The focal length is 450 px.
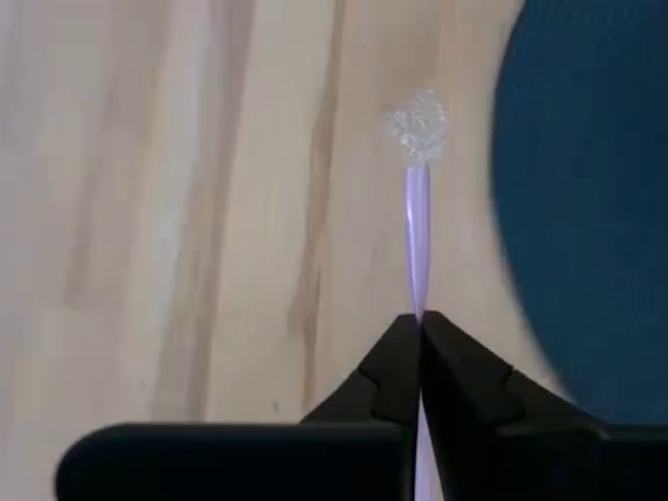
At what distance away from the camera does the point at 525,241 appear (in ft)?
0.600

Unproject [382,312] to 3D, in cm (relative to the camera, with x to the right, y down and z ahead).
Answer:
(2.1, 2.7, 19.2)

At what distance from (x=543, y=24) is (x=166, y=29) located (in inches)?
7.28

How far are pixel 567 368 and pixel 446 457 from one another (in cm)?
11.9

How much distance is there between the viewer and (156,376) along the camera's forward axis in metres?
0.206

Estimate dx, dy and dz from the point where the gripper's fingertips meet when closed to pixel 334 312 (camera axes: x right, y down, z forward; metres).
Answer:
(-0.019, 0.008, 0.088)

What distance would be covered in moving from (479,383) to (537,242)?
0.133 meters

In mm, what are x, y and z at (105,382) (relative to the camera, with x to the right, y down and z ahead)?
(-102, 59, 210)

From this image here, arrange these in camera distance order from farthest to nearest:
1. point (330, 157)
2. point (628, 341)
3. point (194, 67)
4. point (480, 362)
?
point (194, 67) → point (330, 157) → point (628, 341) → point (480, 362)

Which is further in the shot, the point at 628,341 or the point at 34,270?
the point at 34,270

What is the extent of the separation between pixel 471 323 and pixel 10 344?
212 mm

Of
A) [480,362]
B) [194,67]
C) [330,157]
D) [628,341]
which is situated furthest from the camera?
[194,67]

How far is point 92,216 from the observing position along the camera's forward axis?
0.740 ft

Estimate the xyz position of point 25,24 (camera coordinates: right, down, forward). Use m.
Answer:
(-0.164, -0.121, 0.252)

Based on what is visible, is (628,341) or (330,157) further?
(330,157)

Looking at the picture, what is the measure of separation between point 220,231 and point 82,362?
0.284 ft

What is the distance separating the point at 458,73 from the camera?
0.203 meters

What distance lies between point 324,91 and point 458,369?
0.172m

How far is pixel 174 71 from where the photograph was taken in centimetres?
23.1

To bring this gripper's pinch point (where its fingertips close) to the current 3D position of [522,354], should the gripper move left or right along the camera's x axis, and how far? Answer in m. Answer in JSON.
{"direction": "right", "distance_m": 0.058}

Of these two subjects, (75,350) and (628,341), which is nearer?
(628,341)

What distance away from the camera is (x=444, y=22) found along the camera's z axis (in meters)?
0.208

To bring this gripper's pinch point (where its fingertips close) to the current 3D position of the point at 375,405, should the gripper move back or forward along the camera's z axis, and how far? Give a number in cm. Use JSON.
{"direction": "back", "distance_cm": 4.6}

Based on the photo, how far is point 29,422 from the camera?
8.40 inches

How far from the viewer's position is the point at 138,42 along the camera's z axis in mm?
238

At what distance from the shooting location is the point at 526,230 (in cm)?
18.4

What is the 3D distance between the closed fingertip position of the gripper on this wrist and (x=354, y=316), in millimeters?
87
